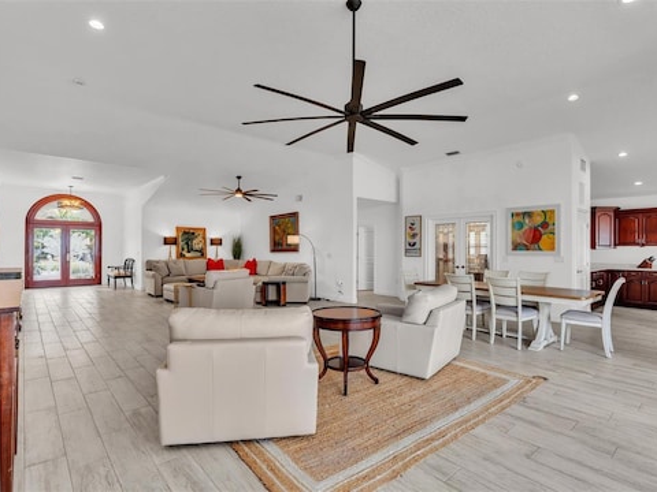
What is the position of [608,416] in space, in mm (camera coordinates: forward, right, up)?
(2717, 2076, -1263)

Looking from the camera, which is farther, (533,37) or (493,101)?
(493,101)

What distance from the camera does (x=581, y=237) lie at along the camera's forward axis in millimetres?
6279

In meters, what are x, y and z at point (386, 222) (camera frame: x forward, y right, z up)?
(9.00, 1.42, 0.58)

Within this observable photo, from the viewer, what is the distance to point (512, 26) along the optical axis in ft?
10.7

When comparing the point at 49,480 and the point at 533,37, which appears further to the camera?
the point at 533,37

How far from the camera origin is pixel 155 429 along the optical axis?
2.53m

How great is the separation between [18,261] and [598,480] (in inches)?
517

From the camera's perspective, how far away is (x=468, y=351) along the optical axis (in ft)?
14.3

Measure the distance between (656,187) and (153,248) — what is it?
12514mm

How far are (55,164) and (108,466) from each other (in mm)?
8063

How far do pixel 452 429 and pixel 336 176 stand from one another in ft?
20.5

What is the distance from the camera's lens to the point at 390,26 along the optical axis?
3.28 metres

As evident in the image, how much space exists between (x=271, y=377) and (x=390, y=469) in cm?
86

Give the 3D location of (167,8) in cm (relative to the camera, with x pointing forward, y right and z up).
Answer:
(310, -133, 197)

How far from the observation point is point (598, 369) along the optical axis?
3728 mm

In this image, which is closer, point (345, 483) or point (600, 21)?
point (345, 483)

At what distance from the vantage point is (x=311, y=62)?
388 cm

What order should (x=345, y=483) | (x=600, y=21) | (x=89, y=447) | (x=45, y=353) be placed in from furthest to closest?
(x=45, y=353), (x=600, y=21), (x=89, y=447), (x=345, y=483)

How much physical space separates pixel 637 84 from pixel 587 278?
3540 millimetres

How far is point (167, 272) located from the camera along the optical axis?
9.33 metres

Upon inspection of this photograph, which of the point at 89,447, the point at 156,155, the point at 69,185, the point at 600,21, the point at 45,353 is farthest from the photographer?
the point at 69,185

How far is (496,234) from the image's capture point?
675 centimetres
